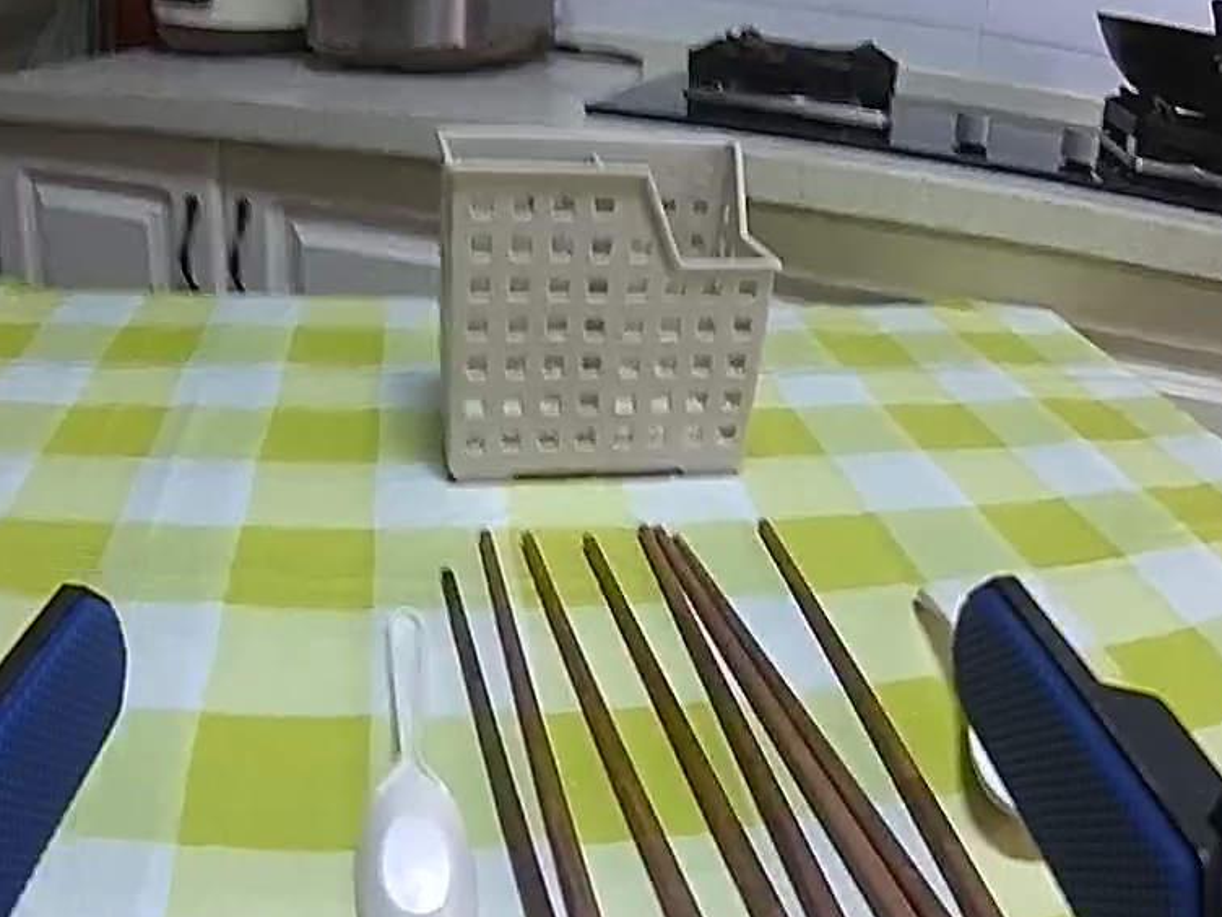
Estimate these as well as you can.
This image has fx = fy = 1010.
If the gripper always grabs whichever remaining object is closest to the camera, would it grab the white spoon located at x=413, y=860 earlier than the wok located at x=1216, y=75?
Yes.

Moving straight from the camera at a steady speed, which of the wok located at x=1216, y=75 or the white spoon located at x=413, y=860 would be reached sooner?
The white spoon.

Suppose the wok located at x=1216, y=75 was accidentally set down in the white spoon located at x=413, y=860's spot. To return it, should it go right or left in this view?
Right.

